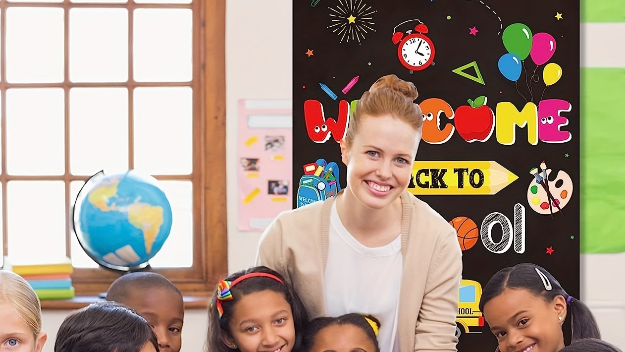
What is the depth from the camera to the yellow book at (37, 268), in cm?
335.7
